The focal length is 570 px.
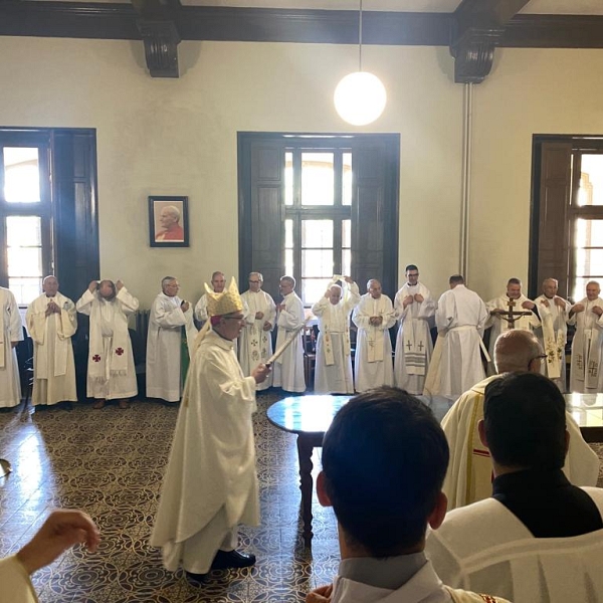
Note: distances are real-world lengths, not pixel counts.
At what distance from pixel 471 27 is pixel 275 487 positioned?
6.38 meters

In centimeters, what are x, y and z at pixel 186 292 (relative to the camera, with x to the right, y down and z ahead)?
(-166, -12, 820)

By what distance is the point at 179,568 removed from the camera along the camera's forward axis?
3.38 m

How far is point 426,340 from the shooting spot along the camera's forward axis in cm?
787

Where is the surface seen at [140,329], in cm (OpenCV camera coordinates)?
(-227, 39, 798)

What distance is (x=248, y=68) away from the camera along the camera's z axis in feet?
26.5

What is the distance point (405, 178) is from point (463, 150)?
95cm

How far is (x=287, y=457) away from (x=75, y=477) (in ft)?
6.01

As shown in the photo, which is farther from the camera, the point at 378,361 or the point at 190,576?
the point at 378,361

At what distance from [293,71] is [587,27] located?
4205 mm

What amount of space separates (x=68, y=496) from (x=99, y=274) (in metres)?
4.38

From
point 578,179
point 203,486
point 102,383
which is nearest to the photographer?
point 203,486

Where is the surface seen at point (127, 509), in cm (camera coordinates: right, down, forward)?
(-127, 151, 413)

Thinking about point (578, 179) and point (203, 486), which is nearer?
point (203, 486)

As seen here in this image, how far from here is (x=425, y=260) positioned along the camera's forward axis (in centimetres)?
842

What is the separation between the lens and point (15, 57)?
7.83 metres

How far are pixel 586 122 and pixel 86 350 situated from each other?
309 inches

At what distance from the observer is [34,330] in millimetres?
7180

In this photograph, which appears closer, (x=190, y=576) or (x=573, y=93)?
(x=190, y=576)

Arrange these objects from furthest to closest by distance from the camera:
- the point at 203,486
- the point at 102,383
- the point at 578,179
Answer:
the point at 578,179
the point at 102,383
the point at 203,486

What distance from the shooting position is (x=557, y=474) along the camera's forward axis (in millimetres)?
1321

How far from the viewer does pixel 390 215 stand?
8.55m

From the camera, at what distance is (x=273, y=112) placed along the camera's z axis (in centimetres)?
816
